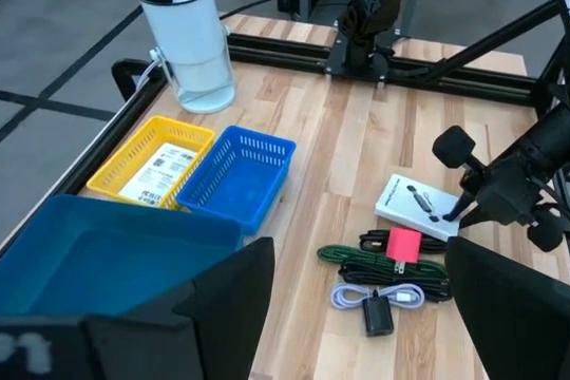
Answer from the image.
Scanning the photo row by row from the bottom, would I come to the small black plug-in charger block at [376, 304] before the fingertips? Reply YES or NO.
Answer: YES
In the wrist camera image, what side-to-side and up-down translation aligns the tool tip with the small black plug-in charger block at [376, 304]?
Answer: right 4.0 centimeters, down 20.1 centimeters
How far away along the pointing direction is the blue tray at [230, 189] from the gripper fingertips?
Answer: 39.3 centimeters
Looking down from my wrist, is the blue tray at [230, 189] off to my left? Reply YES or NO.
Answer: YES
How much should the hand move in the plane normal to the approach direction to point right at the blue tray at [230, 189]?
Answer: left 16.6 centimeters, down 11.6 centimeters
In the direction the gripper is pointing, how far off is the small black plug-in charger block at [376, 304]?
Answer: 23.3 centimeters
